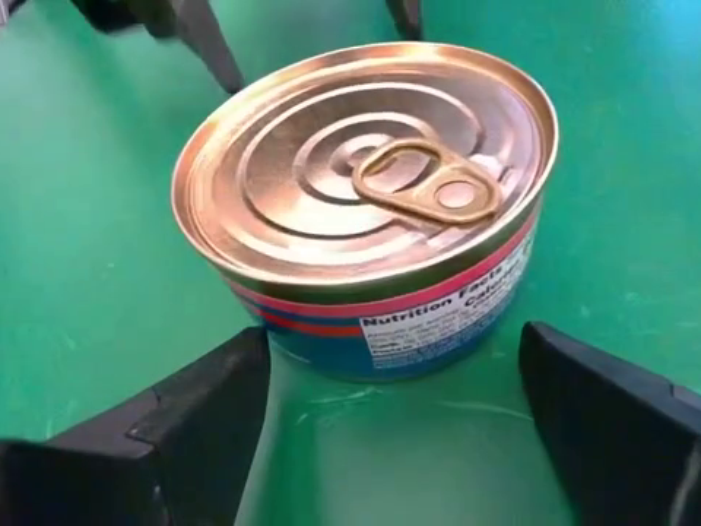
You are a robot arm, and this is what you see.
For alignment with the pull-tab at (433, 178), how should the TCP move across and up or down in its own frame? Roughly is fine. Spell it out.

right five millimetres and up thirty-nine millimetres

